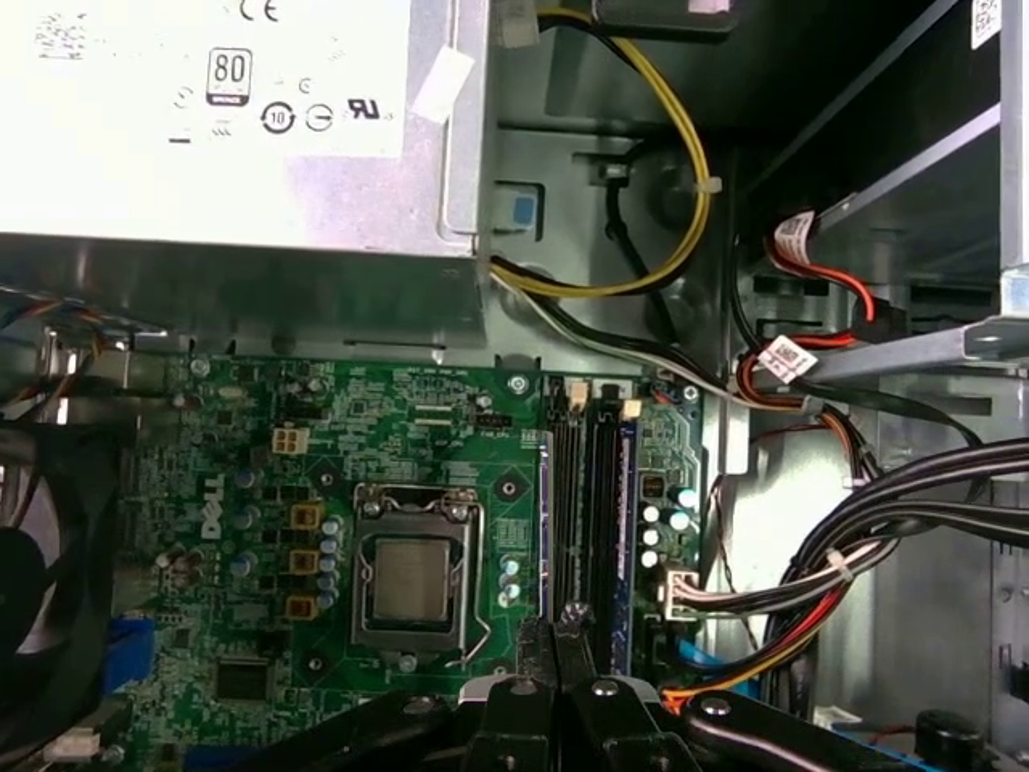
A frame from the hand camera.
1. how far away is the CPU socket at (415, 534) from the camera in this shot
25.7 cm.
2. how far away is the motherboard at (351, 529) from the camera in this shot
26.1 cm.
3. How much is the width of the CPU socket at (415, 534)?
4.8 cm.
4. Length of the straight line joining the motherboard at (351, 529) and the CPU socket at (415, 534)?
2.7 cm.
